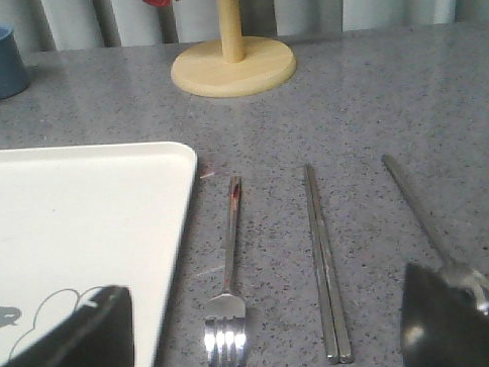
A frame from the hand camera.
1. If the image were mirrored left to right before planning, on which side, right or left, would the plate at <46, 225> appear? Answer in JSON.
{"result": "right"}
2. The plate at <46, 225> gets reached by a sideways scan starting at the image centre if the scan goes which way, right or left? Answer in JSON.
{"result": "left"}
